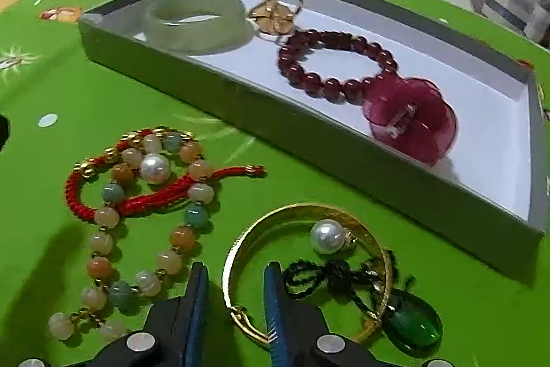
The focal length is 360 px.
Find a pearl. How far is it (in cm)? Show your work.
Pixel: (327, 235)
Edges: (310, 236), (346, 236)
Size in pixels = 346 - 310 = 36 px
Physical size ≈ 1.4 cm
Depth = focal length * physical size / size in pixels = 360 * 1.4 / 36 = 14.0 cm
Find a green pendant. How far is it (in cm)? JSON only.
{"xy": [411, 324], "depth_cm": 11.1}
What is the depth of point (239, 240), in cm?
13.6
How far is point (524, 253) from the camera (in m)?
0.11
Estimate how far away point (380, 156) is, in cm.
13.5
